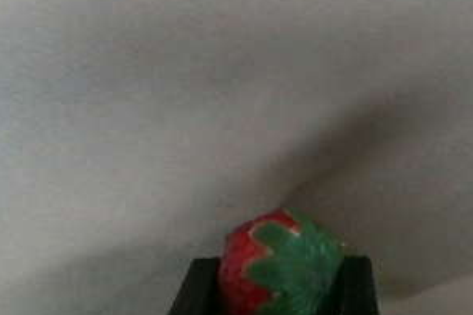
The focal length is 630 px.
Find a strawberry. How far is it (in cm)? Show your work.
Location: (280, 259)
Endpoints: (218, 276), (339, 286)
Apparent size = sqrt((339 - 218)**2 + (286 - 276)**2) = 121 px
True size ~ 2.7 cm
Depth = focal length * true size / apparent size = 630 * 2.7 / 121 = 14.1 cm
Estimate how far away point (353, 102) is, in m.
0.15
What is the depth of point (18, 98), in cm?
15.7
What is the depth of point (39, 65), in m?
0.15
